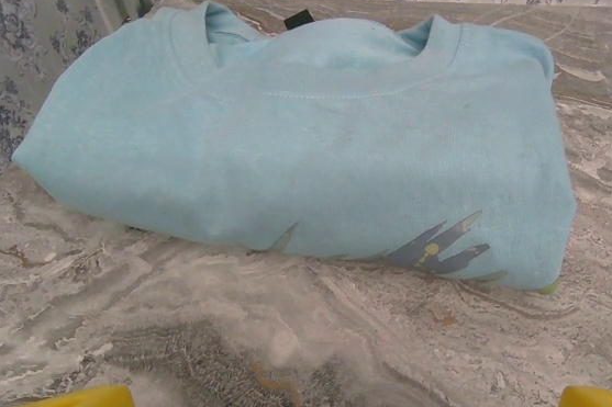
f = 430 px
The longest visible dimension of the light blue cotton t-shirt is twenty-two centimetres.
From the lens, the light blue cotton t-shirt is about eighteen centimetres away.
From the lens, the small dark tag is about twenty-four centimetres away.
